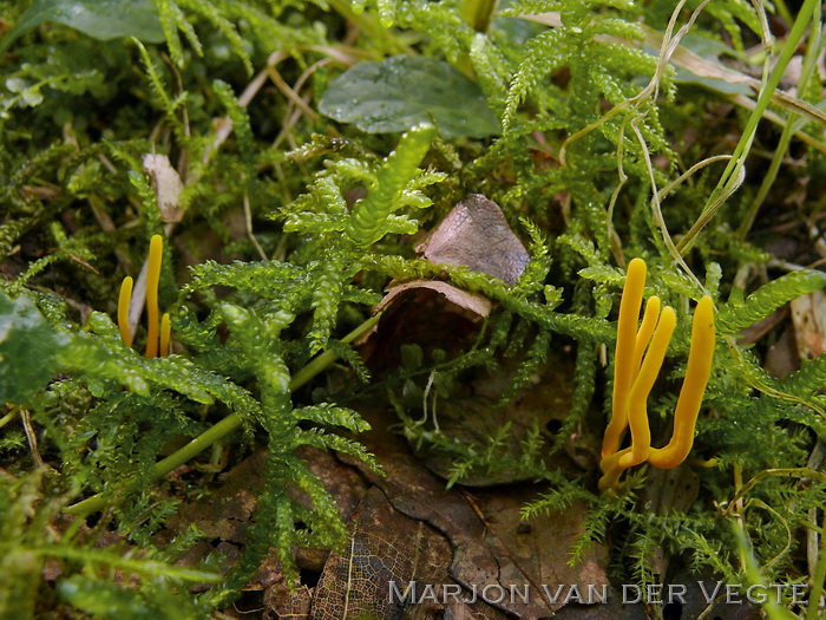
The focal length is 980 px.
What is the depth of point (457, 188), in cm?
19.8
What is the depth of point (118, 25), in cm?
21.6
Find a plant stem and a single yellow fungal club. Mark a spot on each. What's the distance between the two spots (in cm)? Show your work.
Plant stem: pixel (221, 426), depth: about 17.5 cm
Single yellow fungal club: pixel (642, 379), depth: about 15.5 cm
Gap in the image plane: about 7.2 cm
Depth gap = 17.5 - 15.5 = 2.0 cm
Distance = sqrt(gap in the image plane^2 + depth gap^2) = sqrt(7.2^2 + 2.0^2) = 7.5 cm
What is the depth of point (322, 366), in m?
0.185
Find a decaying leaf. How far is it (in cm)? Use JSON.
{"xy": [489, 532], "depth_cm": 17.6}
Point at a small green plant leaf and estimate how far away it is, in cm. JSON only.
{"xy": [408, 98], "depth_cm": 21.2}
